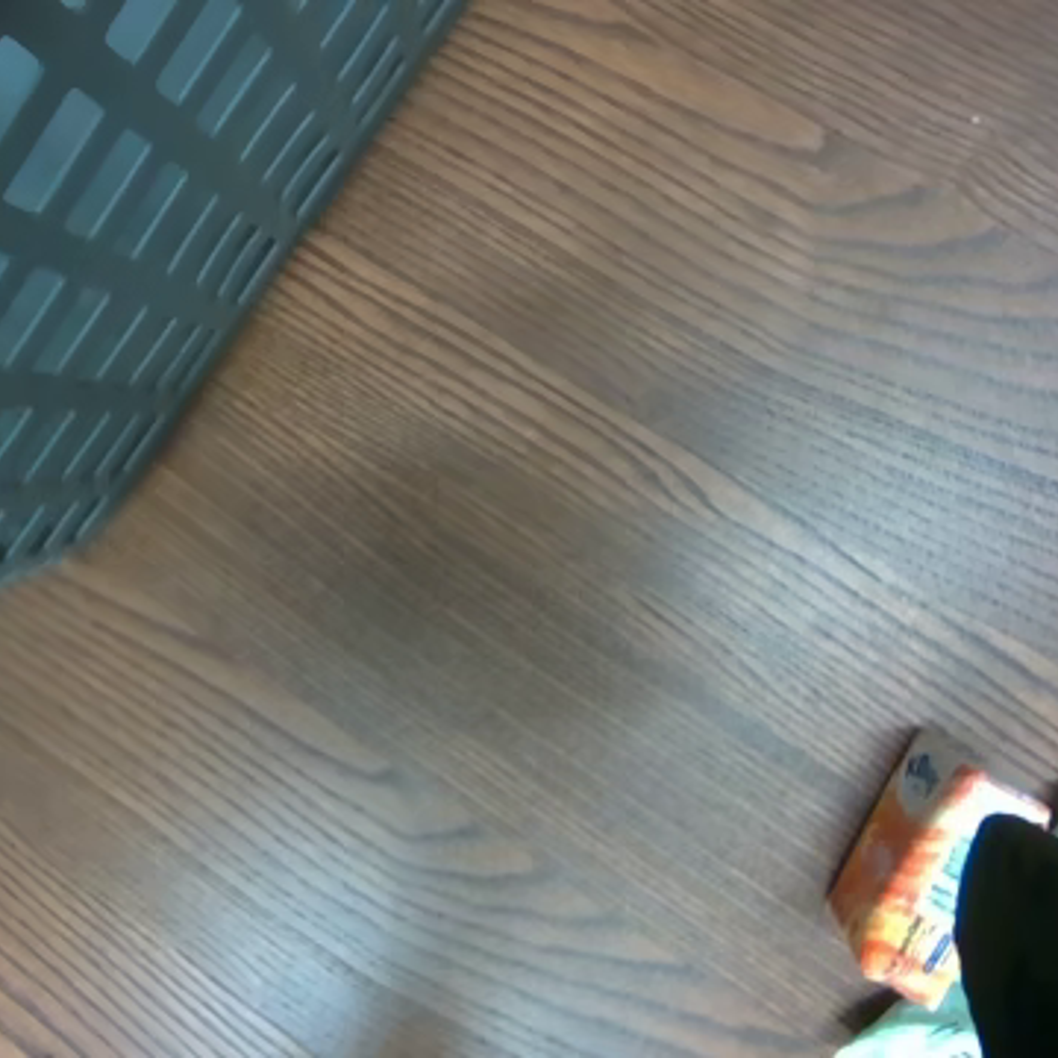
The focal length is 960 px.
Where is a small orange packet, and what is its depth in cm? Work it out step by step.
Position in the image: (897, 880)
Opposite edges: (866, 977), (983, 774)
Span in pixels = sqrt((983 - 866)^2 + (977 - 774)^2) = 234 px
Real span ≈ 7.4 cm
Distance = focal length * real span / span in pixels = 960 * 7.4 / 234 = 30.4 cm
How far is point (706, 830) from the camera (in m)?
0.355
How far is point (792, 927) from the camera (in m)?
0.351
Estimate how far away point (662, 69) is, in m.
0.347
